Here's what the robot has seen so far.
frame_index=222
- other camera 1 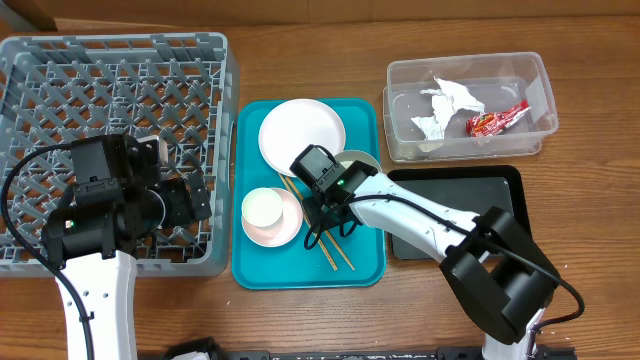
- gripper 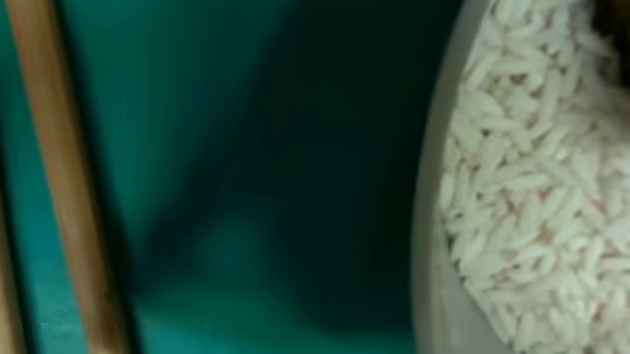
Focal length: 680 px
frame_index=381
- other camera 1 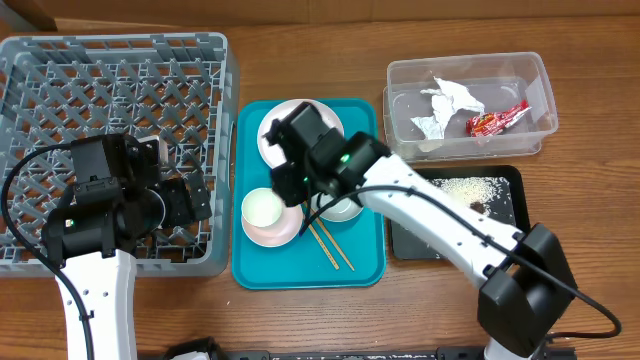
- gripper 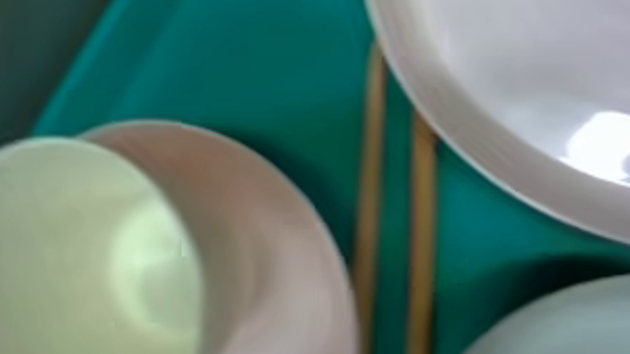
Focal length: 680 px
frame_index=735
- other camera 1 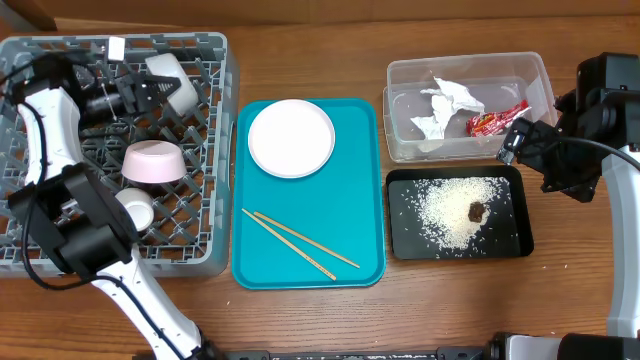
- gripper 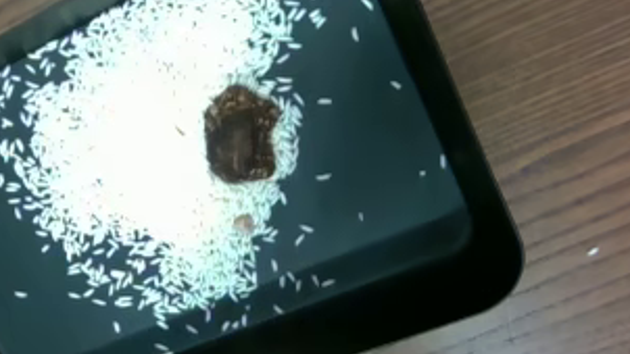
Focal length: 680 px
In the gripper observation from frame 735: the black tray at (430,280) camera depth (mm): 330
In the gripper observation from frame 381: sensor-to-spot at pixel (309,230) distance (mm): 201
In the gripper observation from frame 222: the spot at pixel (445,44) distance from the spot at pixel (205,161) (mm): 43
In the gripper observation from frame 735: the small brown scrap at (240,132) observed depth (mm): 308
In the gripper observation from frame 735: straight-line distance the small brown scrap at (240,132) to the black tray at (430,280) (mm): 111
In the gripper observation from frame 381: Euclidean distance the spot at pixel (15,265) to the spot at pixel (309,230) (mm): 84
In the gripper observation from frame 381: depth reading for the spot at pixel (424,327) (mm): 227
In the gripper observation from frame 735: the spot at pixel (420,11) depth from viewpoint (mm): 289
